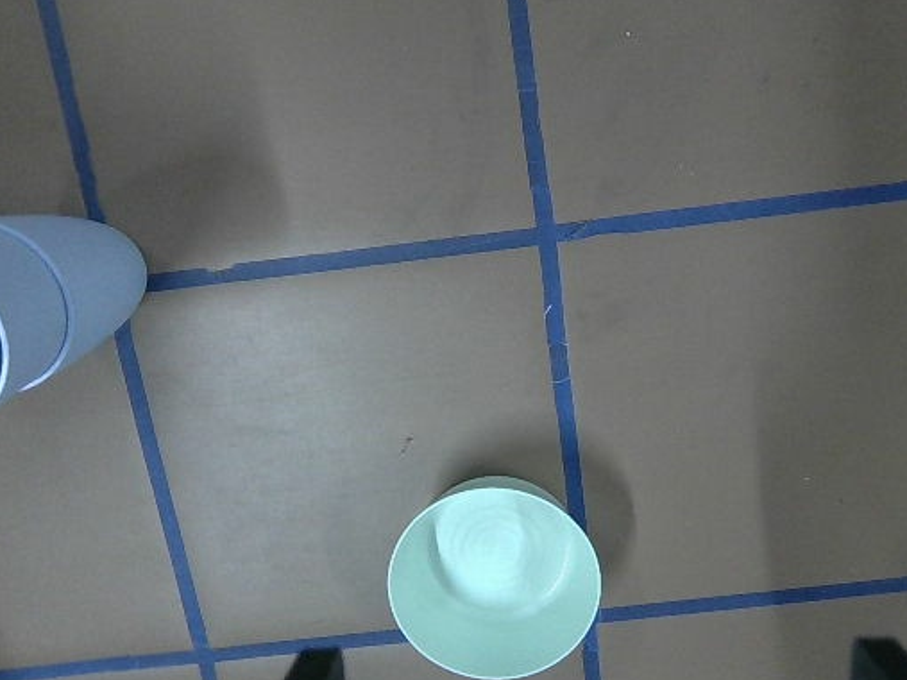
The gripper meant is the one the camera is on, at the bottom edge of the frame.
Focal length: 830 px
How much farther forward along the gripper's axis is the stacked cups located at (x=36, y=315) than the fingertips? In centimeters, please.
19.3 centimeters
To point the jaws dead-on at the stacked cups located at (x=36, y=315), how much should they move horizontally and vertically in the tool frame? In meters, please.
0.219 meters left, 0.056 meters up
